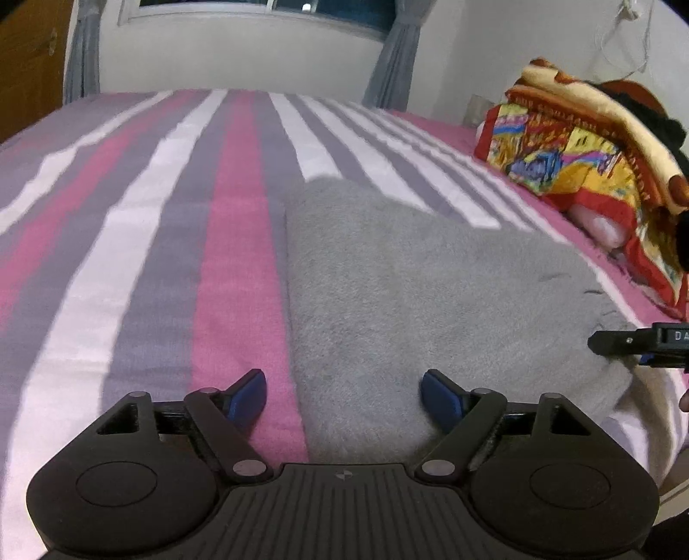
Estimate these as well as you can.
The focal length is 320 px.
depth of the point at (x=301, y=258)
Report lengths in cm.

About 21.5cm.

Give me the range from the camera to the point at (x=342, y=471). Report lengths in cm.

The point at (x=342, y=471) sits about 6.2cm away.

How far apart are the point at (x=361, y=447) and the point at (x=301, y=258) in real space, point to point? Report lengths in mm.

They're about 130mm apart.

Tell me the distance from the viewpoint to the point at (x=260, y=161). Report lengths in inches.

I'd say 15.3in.

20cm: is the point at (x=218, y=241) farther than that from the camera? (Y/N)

Y.

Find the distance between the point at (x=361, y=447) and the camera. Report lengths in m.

It's roughly 0.128m from the lens.

